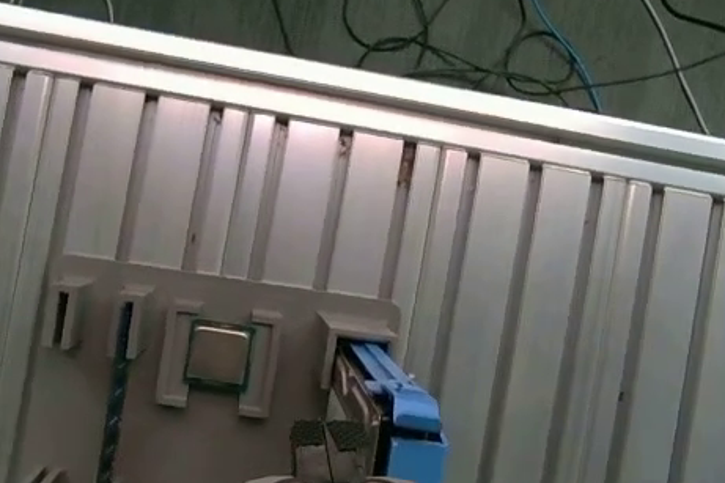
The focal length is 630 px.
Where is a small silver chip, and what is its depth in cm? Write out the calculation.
Pixel: (217, 345)
Endpoints: (215, 385), (223, 324)
Size in pixels = √((223 - 215)² + (385 - 324)²) = 62 px
Real size ≈ 3.5 cm
Distance = focal length · real size / size in pixels = 630 · 3.5 / 62 = 35.6 cm
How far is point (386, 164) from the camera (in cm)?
38.3
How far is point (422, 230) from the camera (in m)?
0.38
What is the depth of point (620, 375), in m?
0.39
